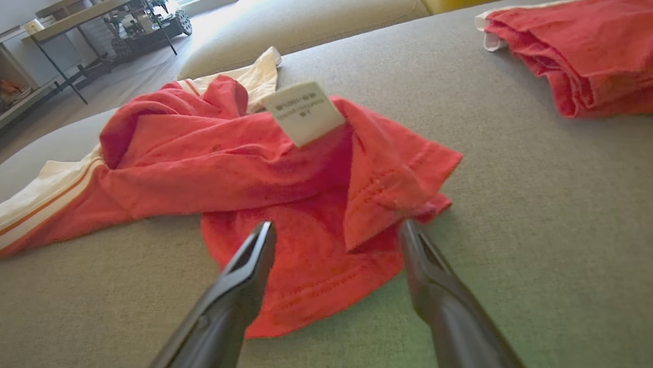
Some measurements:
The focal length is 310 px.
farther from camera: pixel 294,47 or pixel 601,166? pixel 294,47
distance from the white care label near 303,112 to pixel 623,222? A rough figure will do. ~16 centimetres
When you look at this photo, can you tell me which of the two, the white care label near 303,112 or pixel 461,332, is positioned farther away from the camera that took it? the white care label near 303,112
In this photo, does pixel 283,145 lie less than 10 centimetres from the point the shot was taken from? nope
